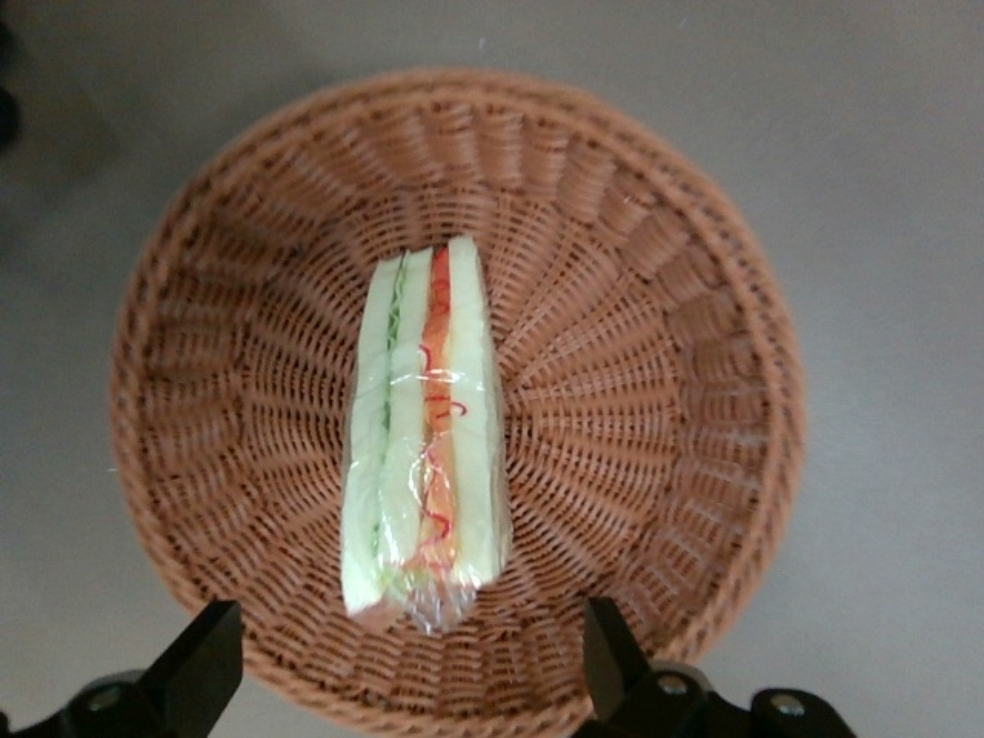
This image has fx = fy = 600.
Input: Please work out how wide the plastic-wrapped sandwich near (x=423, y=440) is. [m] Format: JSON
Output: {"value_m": 0.063}
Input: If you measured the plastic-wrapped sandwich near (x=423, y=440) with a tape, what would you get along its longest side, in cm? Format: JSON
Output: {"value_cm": 16.0}
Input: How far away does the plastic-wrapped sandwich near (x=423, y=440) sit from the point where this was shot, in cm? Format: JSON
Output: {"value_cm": 23.4}
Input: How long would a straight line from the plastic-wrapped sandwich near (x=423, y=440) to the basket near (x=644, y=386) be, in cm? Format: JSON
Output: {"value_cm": 11.8}
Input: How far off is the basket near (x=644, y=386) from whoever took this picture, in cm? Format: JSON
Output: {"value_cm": 29.2}
